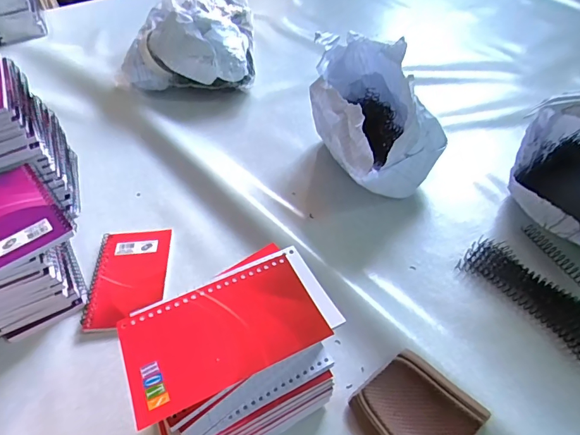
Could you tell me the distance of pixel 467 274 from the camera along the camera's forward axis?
0.472 metres

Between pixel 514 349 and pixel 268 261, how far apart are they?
26.3 centimetres

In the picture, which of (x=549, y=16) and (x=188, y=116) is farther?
(x=549, y=16)

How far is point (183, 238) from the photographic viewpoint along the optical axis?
0.532 meters

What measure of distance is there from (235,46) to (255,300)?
0.528 metres

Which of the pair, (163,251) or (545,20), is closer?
(163,251)

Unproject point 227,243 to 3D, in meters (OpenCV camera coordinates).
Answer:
(-0.076, 0.031, 0.520)

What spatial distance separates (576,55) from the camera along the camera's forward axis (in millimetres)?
720

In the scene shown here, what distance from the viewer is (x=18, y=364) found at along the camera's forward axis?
0.435 m

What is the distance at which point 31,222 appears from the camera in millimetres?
415

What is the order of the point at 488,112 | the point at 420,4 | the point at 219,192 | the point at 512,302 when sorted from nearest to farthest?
the point at 512,302
the point at 219,192
the point at 488,112
the point at 420,4

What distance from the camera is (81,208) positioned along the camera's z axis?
1.892 feet

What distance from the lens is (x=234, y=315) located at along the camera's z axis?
0.295 m

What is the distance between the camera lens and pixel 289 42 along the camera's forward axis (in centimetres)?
89.4

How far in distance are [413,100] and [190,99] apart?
42.6cm

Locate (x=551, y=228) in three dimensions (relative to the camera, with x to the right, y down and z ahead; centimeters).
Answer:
(29.3, 1.2, 47.8)

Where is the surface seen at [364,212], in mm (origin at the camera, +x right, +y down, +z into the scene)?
(95, -6, 546)

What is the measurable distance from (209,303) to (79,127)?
20.69 inches

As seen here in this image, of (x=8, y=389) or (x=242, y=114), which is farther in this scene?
(x=242, y=114)

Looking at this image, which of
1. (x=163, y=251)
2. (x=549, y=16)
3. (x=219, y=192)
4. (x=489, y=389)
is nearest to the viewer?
(x=489, y=389)

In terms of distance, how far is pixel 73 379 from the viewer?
417mm

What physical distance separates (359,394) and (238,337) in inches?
6.07

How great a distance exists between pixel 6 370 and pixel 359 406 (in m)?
0.353
